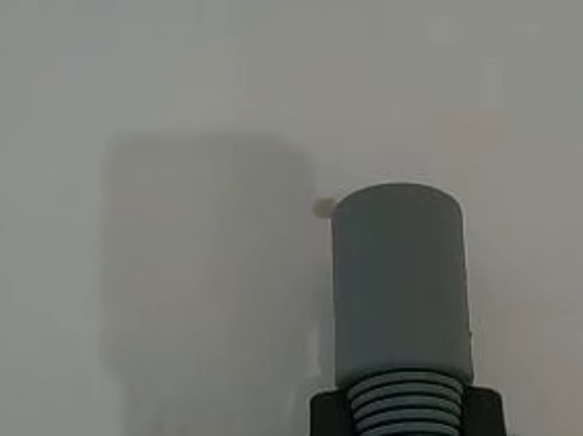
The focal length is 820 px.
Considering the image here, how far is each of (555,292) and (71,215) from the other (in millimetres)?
123

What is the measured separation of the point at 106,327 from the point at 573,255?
0.117 meters

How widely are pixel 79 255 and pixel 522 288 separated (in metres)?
0.110

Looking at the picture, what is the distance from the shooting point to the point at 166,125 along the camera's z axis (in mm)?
227

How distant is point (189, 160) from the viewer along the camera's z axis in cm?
22.1

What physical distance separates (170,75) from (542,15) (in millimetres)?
107

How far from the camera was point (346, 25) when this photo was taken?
24.3cm

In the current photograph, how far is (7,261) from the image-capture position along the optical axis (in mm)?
206

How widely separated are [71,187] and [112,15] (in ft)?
0.180

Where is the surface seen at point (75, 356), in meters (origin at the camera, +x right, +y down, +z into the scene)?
(-0.050, 0.033, 0.192)

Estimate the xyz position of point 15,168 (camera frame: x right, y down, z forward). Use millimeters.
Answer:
(-70, -12, 218)

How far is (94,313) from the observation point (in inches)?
7.83

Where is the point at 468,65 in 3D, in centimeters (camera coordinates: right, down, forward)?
(5.0, -4.2, 22.9)

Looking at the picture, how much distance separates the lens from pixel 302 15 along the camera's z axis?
0.805ft

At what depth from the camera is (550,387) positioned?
187 mm

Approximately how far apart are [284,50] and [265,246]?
0.210 ft

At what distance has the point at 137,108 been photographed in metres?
0.229

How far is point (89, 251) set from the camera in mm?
208
